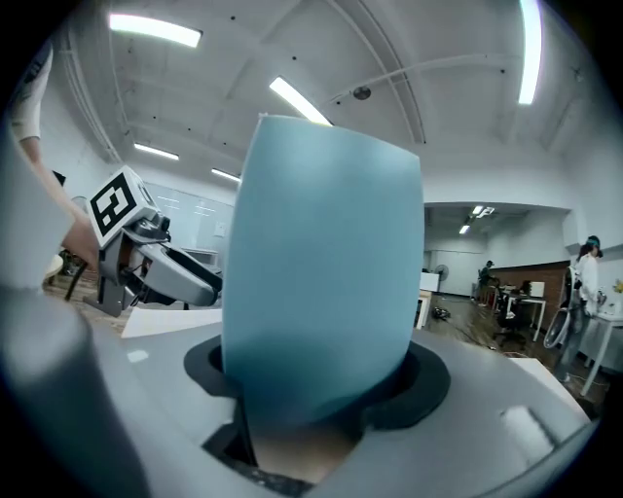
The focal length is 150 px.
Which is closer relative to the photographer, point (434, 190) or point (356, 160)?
point (356, 160)

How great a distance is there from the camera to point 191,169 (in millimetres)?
3469

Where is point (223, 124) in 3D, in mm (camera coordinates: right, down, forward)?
(-2117, -2855, 2516)

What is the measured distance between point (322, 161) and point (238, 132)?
4.323 meters

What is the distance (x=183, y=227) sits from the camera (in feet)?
11.762

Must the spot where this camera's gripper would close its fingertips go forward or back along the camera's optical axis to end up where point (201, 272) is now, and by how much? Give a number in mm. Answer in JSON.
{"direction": "forward", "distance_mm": 80}

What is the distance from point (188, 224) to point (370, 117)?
539.4 cm

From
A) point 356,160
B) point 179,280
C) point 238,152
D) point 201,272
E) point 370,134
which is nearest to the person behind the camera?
point 356,160

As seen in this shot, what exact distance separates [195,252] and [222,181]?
2525 mm

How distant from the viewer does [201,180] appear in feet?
12.341

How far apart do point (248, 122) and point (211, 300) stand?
3951 mm

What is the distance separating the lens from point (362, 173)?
0.190ft

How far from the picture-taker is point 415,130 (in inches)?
73.03

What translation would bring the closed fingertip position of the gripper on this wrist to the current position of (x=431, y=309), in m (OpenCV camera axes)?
(3.100, 1.605, 2.979)

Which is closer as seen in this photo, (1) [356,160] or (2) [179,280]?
(1) [356,160]

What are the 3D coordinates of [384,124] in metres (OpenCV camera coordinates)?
(1.298, -2.269, 2.111)

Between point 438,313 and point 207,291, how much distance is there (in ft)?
13.623

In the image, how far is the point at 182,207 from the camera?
3.494 metres

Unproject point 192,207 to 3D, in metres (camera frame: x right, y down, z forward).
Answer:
(-3.778, -1.220, 3.718)

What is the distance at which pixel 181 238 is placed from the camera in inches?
140.22

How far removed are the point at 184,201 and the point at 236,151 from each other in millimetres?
2191

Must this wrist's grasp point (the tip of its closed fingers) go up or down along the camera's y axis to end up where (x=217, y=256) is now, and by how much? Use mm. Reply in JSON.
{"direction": "down", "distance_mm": 238}

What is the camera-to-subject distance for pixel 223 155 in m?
3.341

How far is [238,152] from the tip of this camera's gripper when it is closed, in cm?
503.6

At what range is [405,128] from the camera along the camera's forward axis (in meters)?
2.022

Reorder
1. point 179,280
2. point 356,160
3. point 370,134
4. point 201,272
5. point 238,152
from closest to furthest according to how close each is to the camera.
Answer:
1. point 356,160
2. point 179,280
3. point 201,272
4. point 370,134
5. point 238,152

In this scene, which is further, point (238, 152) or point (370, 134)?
point (238, 152)
